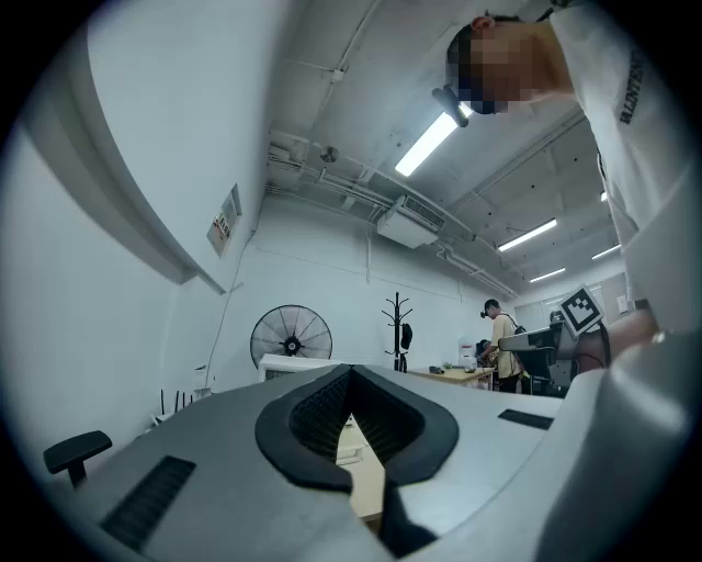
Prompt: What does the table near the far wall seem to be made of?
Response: Light-coloured wood

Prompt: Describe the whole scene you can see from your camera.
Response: A white-walled room is seen through a round fisheye view, with dark gripper jaws in the foreground. A person in a white top leans in at the upper right, and another person stands by a table further back. A large round fan and a black coat stand are near the far wall, under long ceiling lights and exposed pipes.

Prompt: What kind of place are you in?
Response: An indoor workspace or lab

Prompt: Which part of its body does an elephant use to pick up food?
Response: An elephant picks up food with its trunk.

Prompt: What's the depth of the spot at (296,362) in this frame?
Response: I'd say 0.65 meters.

